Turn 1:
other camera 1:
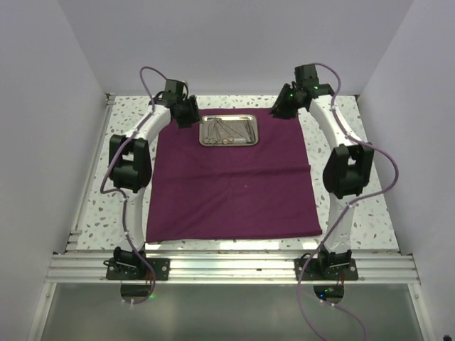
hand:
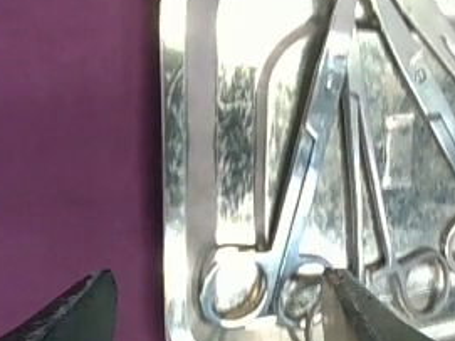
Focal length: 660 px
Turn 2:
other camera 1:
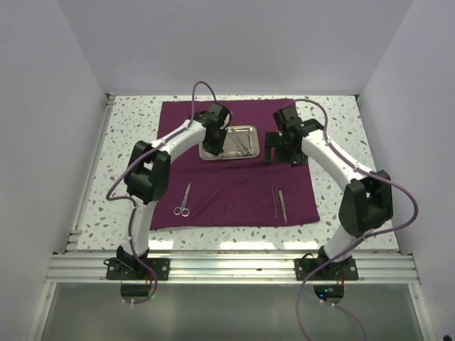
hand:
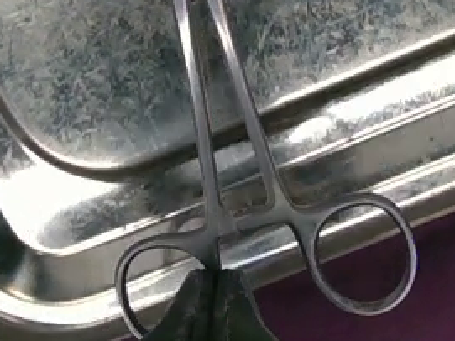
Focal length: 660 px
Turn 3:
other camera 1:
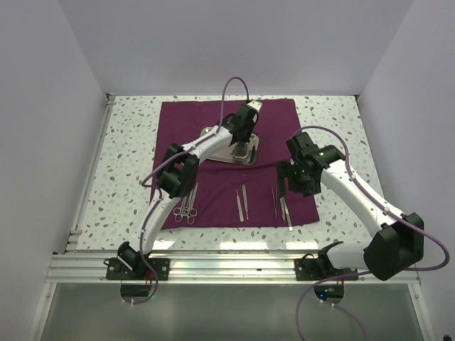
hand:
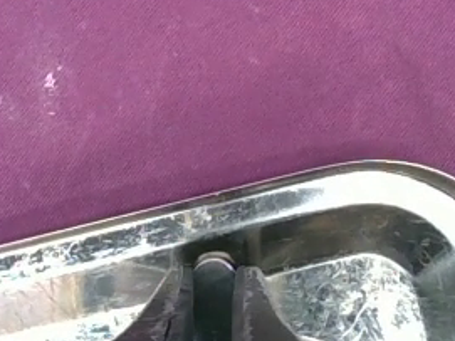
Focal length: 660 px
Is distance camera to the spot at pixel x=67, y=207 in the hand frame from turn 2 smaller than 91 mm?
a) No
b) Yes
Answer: a)
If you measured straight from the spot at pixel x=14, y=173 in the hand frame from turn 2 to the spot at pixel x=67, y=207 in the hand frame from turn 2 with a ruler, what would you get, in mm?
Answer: 16 mm
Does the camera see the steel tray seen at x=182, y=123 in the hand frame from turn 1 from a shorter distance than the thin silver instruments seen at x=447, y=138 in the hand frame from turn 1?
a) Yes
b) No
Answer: a)
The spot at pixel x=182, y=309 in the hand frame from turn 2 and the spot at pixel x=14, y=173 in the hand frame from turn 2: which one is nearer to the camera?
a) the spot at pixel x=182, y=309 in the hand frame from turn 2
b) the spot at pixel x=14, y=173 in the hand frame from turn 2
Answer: a)
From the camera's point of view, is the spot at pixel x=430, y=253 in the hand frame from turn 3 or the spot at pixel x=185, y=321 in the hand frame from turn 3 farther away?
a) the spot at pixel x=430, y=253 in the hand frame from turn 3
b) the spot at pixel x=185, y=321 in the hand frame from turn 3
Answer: a)
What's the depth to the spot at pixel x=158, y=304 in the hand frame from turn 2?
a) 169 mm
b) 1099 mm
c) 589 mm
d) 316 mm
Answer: a)
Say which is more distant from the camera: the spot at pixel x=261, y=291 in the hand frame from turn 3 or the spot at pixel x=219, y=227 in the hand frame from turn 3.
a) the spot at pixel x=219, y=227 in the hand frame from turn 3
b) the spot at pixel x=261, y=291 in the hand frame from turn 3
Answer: a)
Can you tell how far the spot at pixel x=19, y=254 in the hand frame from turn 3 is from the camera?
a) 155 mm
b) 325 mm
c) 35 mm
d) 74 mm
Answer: a)
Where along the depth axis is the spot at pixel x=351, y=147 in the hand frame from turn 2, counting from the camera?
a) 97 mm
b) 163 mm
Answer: b)
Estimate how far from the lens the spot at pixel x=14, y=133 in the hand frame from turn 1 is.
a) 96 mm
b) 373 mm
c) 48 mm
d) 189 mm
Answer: d)
